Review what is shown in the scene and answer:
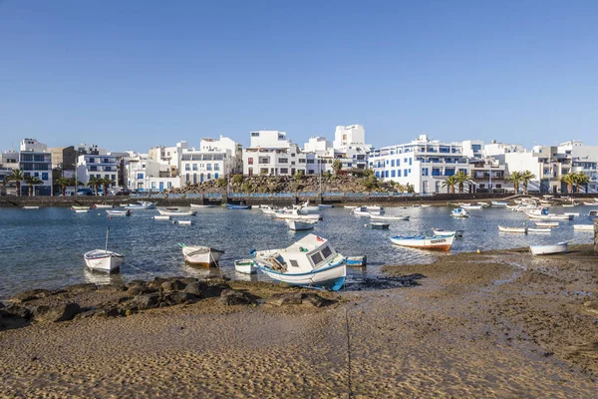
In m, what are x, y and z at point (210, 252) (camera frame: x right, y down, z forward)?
(-5.77, 3.49, 30.84)

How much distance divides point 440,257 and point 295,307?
18.8m

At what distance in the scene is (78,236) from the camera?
1999 inches

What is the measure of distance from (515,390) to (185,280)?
17.3 m

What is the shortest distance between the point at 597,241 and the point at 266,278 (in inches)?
947

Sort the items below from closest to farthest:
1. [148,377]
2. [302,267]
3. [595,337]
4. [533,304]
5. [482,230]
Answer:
[148,377], [595,337], [533,304], [302,267], [482,230]

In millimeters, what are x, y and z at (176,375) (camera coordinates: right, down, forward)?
(-3184, 4587, 12305)

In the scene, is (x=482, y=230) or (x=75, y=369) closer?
(x=75, y=369)

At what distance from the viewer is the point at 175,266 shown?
3197 cm

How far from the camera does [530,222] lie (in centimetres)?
6619

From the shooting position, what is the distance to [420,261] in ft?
109

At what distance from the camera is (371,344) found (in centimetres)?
1476

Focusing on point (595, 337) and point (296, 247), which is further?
point (296, 247)

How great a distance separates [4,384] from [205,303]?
9.16m

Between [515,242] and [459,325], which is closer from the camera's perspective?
[459,325]

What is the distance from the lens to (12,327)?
16.8 m

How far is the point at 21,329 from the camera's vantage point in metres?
16.5

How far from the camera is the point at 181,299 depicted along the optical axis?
20.4 metres

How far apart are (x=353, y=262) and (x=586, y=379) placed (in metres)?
19.0

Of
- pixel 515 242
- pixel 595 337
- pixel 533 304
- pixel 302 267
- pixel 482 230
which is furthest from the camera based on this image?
pixel 482 230

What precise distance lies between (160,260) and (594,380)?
28.6 m

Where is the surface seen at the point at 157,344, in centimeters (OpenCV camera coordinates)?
(-443, 455, 1482)

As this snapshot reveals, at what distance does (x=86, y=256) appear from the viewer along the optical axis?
3000 cm
